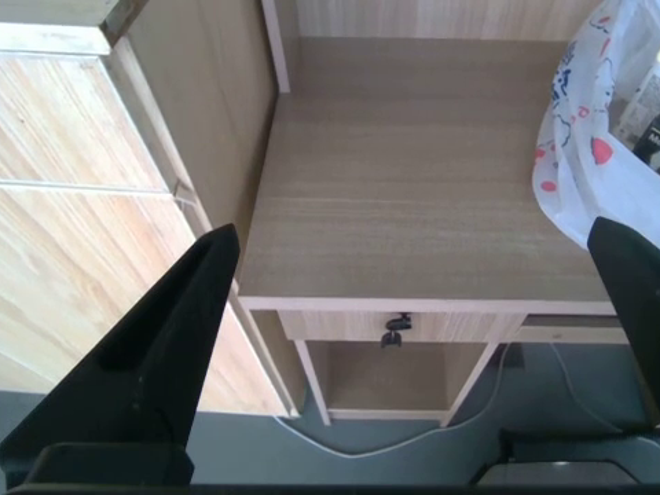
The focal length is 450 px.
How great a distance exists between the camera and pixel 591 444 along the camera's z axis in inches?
38.29

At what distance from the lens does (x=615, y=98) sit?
57.8 cm

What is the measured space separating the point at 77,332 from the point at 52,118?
1.476ft

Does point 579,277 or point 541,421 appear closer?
point 579,277

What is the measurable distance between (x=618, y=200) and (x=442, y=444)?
748 mm

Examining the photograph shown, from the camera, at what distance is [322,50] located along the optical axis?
698mm

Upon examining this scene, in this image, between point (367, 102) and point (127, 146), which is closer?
point (127, 146)

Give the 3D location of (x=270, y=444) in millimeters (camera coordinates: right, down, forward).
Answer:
(-133, 436, 1024)

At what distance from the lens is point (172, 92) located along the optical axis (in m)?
0.371

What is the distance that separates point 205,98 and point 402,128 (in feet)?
0.854

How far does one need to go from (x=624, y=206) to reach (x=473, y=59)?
35.3cm

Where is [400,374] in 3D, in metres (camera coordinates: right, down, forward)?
(0.151, 0.278, 0.993)

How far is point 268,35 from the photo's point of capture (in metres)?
0.598

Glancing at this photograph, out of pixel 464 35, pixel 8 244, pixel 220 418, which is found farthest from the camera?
pixel 220 418

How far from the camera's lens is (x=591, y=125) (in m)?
0.432

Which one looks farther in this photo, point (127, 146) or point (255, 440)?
point (255, 440)

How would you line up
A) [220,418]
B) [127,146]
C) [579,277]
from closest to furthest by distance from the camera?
[127,146] → [579,277] → [220,418]

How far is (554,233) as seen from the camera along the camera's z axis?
486 mm

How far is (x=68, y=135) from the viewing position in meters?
0.357

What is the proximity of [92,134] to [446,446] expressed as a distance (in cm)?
93.1

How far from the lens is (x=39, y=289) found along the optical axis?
59.2cm

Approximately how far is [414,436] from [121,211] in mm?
827

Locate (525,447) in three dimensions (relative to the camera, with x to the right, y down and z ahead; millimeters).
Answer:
(429, 441, 980)
